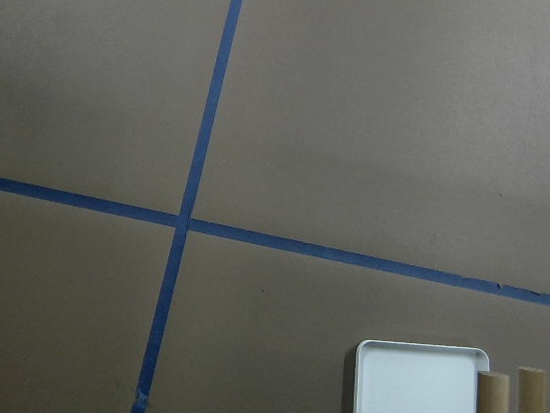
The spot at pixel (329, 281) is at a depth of 36.9 centimeters.
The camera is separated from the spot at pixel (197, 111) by 38.7 centimeters.
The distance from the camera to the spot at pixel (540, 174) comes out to 40.8 centimeters.
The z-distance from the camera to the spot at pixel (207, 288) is 35.8 centimeters.
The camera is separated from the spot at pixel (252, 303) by 35.9 centimeters.
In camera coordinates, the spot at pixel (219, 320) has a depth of 35.4 centimeters.
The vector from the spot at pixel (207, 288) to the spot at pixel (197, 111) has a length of 14.6 centimeters.
